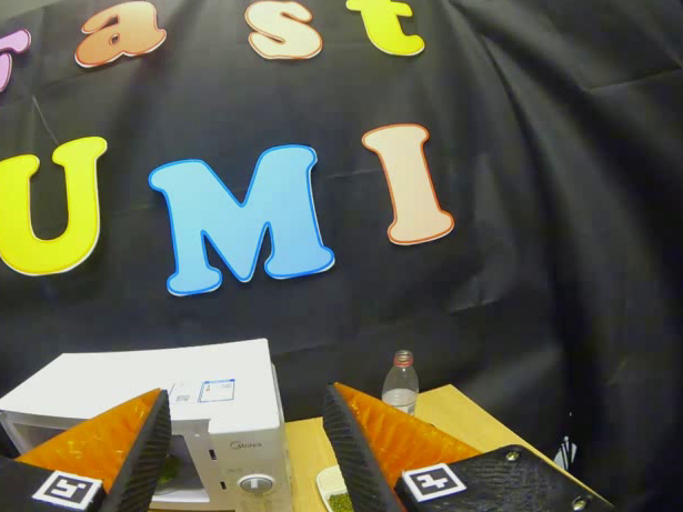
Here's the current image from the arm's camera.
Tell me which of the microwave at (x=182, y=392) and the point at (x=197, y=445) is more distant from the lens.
the microwave at (x=182, y=392)
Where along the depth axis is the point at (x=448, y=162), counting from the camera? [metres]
around 0.82 metres
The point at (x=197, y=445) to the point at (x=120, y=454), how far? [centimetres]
around 33 centimetres
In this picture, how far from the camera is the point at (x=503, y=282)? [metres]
around 0.84 metres
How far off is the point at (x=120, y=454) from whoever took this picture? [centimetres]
around 8 centimetres
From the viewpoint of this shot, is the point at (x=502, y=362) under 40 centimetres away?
no
